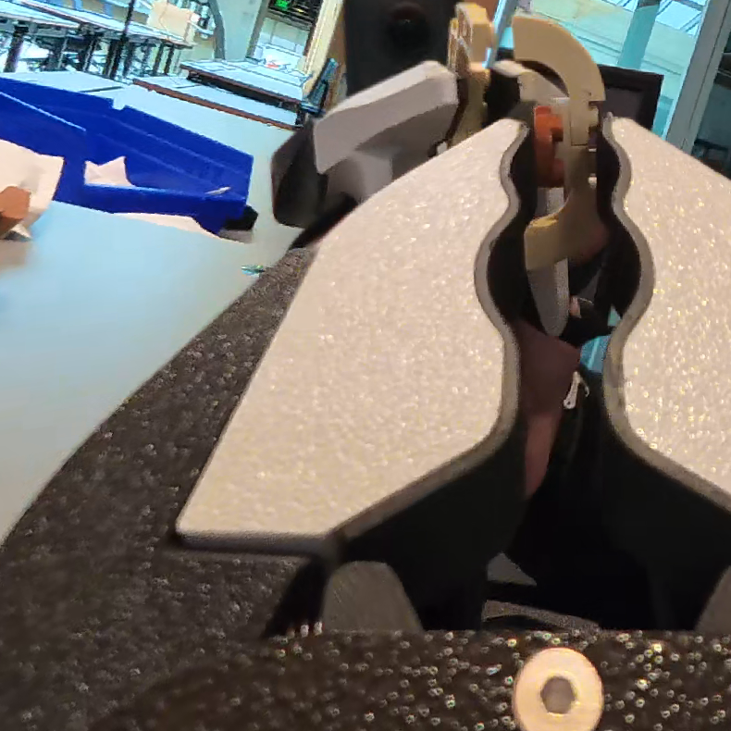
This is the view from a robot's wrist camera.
In the actual world, the surface at x=591, y=409 is how far from the surface at x=448, y=236 (centimeters)? A rough figure will do. Don't use digits. Twenty-three centimetres
Does the camera see the surface at x=466, y=568 at a greater distance than the surface at x=15, y=204? (yes/no) No
When you look at this picture and think about how far things are from the camera, which would you say is nearer, the surface at x=591, y=409 or the surface at x=296, y=367? The surface at x=296, y=367
Looking at this photo, what's the depth of the surface at x=683, y=336 (centimeters)? A rough figure will do. Don't use digits. Eight centimetres
